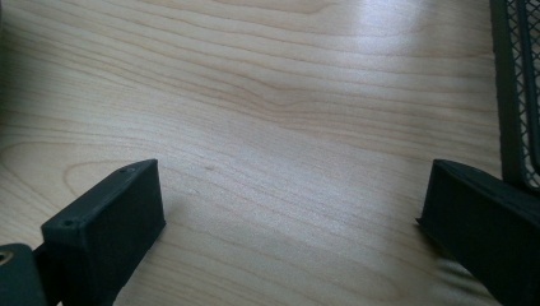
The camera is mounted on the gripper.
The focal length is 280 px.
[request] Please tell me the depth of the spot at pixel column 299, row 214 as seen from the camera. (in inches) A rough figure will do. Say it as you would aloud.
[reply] Four inches
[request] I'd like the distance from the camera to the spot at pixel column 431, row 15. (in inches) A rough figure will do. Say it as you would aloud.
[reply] Six inches
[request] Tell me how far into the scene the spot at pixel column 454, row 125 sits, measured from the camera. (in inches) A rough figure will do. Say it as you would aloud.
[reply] Four inches
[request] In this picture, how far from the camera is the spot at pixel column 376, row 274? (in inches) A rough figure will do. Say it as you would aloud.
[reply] Three inches
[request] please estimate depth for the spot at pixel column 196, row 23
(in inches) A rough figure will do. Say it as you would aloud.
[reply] Six inches
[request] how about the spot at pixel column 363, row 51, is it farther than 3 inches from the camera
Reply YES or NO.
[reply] YES
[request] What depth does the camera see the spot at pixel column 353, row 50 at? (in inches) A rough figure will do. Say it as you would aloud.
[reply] Five inches
